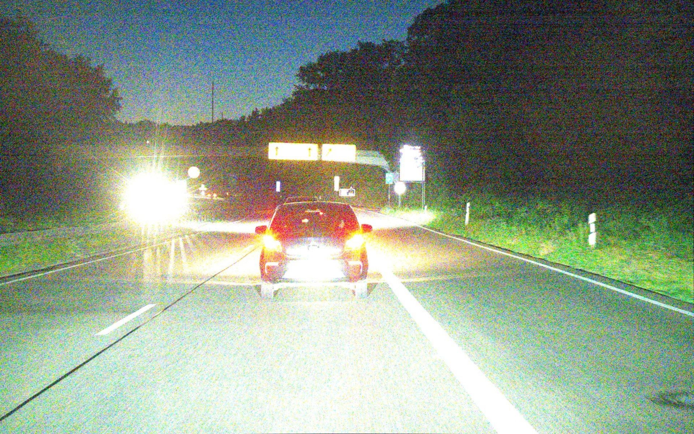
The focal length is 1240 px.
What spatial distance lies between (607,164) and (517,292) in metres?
18.7

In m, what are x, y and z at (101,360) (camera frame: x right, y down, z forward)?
(-2.30, 1.39, 11.66)

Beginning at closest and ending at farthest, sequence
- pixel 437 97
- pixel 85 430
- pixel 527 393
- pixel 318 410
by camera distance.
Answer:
pixel 85 430
pixel 318 410
pixel 527 393
pixel 437 97

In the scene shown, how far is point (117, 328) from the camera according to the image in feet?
48.3

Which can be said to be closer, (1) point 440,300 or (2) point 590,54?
(1) point 440,300

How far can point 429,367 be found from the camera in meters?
11.1

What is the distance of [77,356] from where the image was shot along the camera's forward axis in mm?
12281

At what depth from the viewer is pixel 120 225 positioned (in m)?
42.6

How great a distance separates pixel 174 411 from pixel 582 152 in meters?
33.6

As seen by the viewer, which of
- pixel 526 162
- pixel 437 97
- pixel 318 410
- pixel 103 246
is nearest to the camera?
pixel 318 410

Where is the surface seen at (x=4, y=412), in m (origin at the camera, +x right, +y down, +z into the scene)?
(-2.45, 1.43, 8.93)

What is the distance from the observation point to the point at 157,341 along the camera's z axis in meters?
13.3

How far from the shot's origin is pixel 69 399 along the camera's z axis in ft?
31.1

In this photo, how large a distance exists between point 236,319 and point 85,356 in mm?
3859

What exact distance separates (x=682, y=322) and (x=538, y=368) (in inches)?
186

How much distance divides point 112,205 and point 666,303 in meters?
27.6

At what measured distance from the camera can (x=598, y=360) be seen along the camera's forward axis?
38.2 feet

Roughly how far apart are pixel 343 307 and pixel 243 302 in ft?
6.01

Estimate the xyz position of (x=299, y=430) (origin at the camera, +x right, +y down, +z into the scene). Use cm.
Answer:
(-30, 142, 814)

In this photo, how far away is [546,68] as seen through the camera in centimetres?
4484

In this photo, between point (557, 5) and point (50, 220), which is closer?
point (50, 220)

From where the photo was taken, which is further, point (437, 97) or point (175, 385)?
point (437, 97)

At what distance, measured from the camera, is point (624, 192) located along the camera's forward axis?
116 ft
